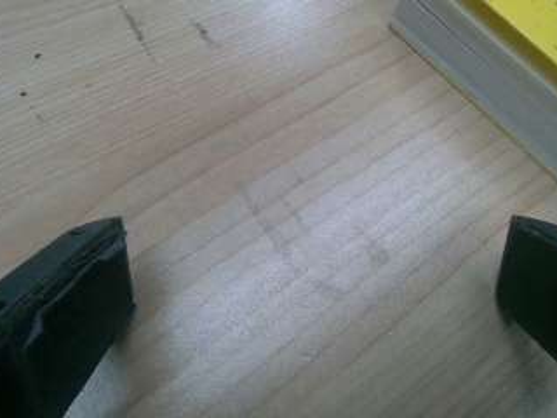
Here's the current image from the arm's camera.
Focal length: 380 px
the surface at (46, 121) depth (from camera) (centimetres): 12.2
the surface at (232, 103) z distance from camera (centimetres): 12.5
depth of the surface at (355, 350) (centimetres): 9.2
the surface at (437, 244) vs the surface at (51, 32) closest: surface at (437, 244)
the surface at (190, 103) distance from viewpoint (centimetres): 12.5
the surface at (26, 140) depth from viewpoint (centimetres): 11.9
